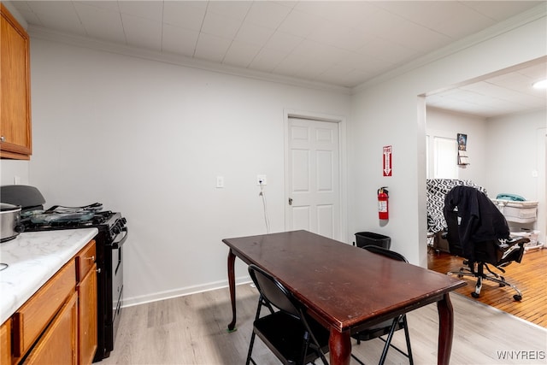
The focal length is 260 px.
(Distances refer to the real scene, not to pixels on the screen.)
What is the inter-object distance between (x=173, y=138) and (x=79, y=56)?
108cm

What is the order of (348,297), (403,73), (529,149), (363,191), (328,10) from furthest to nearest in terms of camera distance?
(529,149) → (363,191) → (403,73) → (328,10) → (348,297)

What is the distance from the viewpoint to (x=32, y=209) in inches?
77.1

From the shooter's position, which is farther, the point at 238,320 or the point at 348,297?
the point at 238,320

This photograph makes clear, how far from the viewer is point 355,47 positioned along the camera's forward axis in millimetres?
2617

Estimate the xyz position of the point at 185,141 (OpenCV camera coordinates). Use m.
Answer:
(-0.95, -0.44, 2.80)

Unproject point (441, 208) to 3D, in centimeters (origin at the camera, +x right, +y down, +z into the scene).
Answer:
(266, 41, 411)

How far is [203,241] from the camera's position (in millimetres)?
2889

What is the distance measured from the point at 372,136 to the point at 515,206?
3.24 meters

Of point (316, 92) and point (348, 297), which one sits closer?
point (348, 297)

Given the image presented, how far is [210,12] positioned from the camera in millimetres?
2037

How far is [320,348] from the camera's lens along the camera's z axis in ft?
3.96

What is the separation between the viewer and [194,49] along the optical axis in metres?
2.62

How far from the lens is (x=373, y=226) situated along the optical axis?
3539 millimetres

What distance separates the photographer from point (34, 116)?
2.26 m

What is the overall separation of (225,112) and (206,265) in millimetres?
1753

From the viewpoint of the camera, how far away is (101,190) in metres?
2.46

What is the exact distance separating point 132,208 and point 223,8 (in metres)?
1.98

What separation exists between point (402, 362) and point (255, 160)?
233 cm

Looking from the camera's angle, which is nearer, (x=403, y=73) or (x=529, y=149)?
(x=403, y=73)

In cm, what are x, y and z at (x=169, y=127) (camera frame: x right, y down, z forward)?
(-109, -58, 273)

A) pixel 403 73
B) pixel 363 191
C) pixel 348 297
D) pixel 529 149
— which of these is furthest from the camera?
pixel 529 149

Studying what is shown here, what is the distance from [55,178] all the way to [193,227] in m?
1.31
